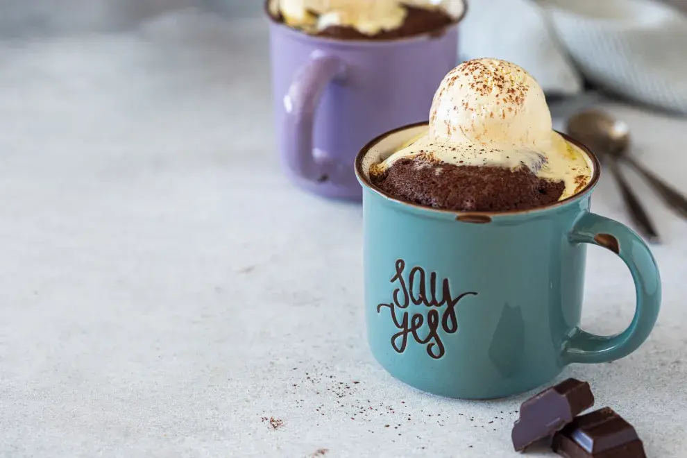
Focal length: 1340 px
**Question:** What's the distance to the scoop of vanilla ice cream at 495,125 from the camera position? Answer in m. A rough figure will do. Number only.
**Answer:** 0.49

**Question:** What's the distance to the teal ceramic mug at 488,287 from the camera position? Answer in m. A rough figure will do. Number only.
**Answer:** 0.47

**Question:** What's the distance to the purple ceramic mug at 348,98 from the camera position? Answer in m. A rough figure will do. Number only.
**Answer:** 0.63

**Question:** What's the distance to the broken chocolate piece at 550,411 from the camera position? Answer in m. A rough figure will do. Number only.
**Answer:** 0.45

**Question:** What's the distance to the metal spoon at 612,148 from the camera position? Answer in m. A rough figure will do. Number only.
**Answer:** 0.71

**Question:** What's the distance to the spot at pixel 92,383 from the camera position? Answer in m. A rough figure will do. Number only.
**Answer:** 0.51

